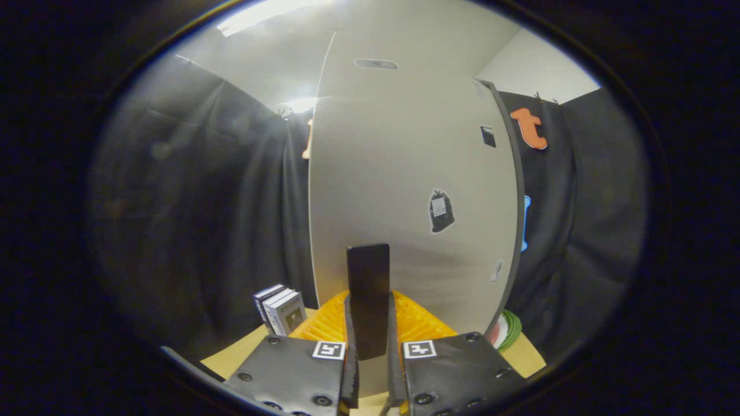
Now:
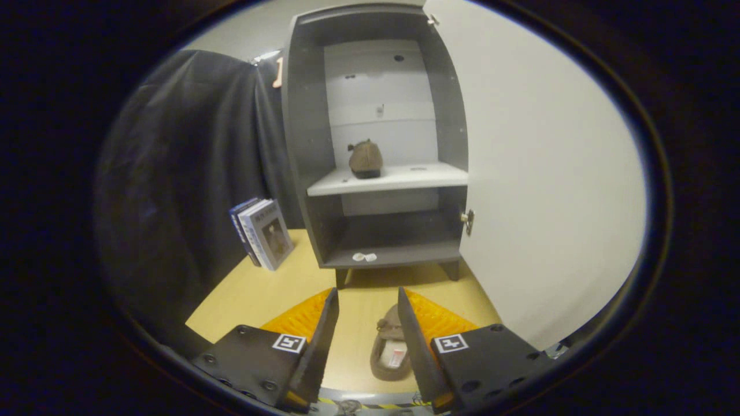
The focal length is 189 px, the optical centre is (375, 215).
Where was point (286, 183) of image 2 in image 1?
[305, 268]
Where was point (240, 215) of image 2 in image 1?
[265, 302]
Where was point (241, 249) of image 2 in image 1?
[259, 320]
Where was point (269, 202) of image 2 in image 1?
[293, 294]
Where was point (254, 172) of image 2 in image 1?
[277, 252]
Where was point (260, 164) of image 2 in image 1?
[282, 239]
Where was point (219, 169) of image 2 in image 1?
[242, 242]
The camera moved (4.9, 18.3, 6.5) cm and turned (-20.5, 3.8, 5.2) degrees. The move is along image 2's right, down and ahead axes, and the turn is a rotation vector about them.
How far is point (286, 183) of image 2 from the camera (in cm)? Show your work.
In image 1: (305, 268)
Lens distortion: too large to triangulate
Depth ≈ 89.9 cm
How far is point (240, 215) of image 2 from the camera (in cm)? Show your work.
In image 1: (265, 302)
Lens distortion: too large to triangulate
Depth ≈ 47.3 cm
